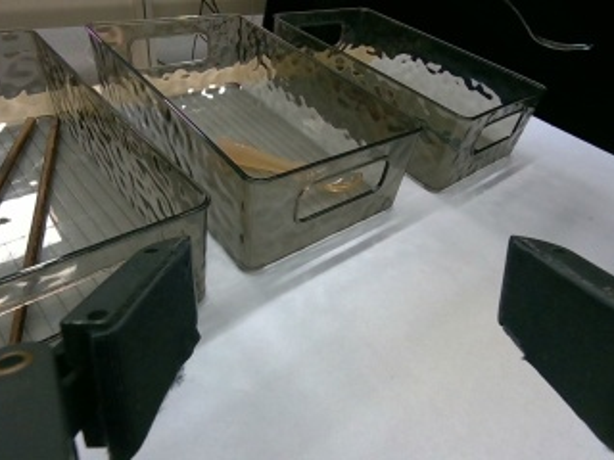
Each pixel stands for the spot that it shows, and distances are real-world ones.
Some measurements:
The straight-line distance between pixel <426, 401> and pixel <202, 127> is 31.0 centimetres.
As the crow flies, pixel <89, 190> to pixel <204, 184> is 10.0 centimetres.
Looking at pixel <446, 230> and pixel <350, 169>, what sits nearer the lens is pixel <350, 169>.
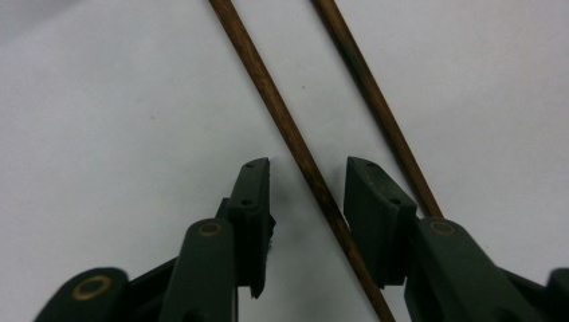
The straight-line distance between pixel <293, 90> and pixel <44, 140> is 9.6 centimetres.
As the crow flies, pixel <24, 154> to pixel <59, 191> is 1.8 centimetres.
